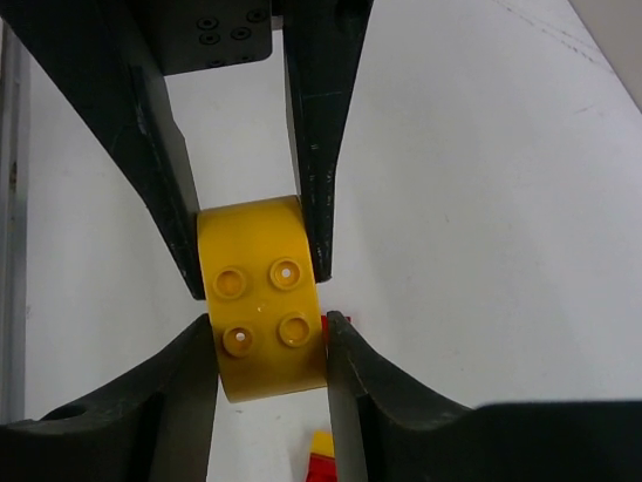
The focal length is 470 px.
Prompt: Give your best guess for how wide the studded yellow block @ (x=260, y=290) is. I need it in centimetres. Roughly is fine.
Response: Roughly 3 cm.

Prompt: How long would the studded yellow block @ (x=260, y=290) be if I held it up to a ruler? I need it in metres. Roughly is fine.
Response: Roughly 0.06 m.

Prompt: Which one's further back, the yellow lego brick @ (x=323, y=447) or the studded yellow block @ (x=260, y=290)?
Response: The yellow lego brick.

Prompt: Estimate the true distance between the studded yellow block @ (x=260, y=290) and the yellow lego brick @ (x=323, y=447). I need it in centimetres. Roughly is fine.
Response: Roughly 26 cm.

